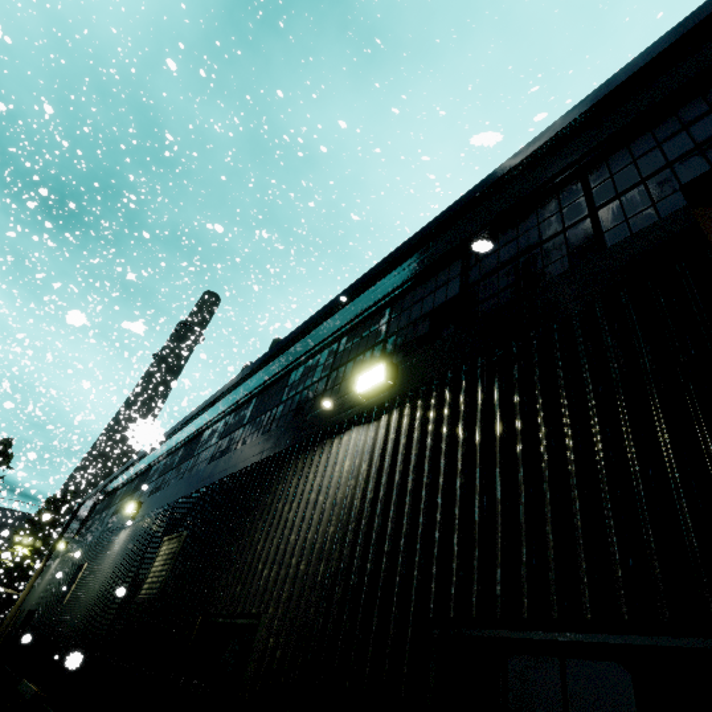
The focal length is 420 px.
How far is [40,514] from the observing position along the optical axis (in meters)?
47.5

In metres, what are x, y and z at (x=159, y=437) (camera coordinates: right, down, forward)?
(-1.01, 0.43, 2.19)

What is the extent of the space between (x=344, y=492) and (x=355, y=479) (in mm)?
165

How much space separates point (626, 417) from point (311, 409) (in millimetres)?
4005

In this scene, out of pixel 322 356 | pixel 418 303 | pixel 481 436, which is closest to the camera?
pixel 481 436

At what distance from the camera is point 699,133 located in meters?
3.27

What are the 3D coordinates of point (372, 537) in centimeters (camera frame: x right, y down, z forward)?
(13, 146, 334)

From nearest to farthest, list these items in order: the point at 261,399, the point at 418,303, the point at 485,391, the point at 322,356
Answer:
1. the point at 485,391
2. the point at 418,303
3. the point at 322,356
4. the point at 261,399

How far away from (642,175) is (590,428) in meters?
2.42

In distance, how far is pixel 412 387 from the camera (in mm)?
4110

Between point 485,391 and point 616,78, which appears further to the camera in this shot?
point 616,78

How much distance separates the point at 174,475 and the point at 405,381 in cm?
814

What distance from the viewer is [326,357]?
6761mm

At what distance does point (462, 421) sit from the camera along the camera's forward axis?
3.29 metres

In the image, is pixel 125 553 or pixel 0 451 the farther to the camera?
pixel 0 451

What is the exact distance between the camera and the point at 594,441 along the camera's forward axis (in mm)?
2356

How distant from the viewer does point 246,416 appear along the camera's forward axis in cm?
832

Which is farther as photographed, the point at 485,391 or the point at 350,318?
the point at 350,318

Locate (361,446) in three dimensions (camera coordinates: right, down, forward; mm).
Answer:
(56, 919, 4206)

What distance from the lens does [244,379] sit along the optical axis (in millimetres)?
9277

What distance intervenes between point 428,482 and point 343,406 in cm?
197

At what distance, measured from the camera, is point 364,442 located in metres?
4.21

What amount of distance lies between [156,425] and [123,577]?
25.9ft
